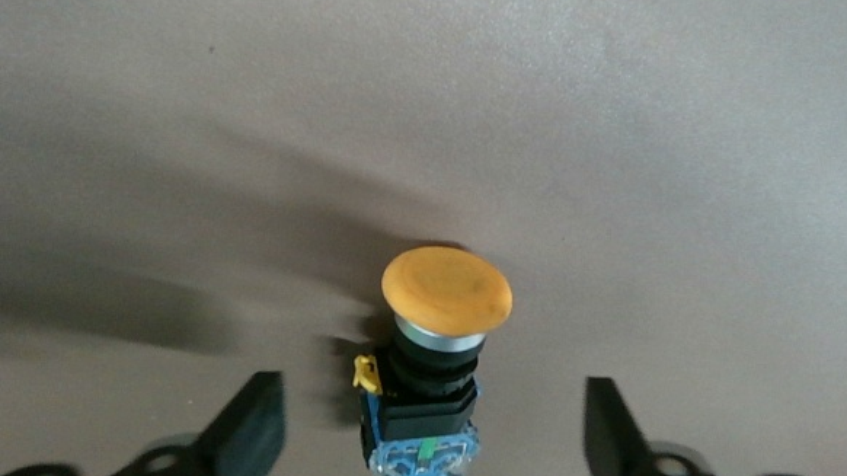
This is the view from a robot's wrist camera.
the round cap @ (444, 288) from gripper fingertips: 1.4 inches.
